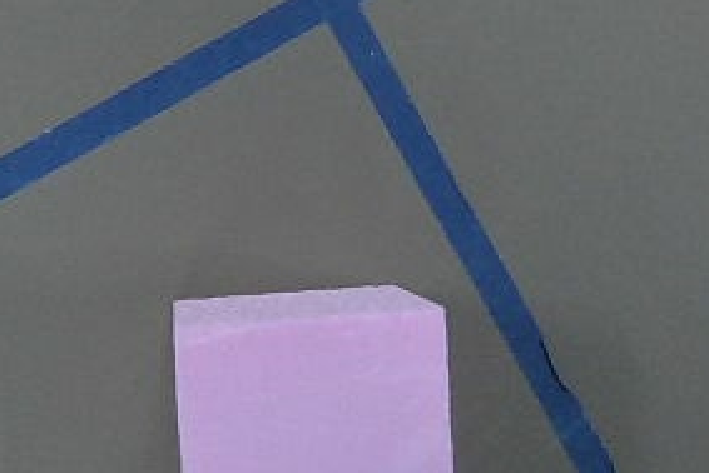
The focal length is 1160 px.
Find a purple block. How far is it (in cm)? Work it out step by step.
Position in the image: (311, 394)
Edge pixels: (182, 455), (449, 440)
Size in the image = sqrt((449 - 182)^2 + (455 - 440)^2) = 267 px
Actual size ≈ 5.5 cm
Depth = focal length * actual size / size in the image = 1160 * 5.5 / 267 = 23.9 cm
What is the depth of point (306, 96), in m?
0.315
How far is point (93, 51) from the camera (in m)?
0.309
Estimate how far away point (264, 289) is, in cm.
31.4
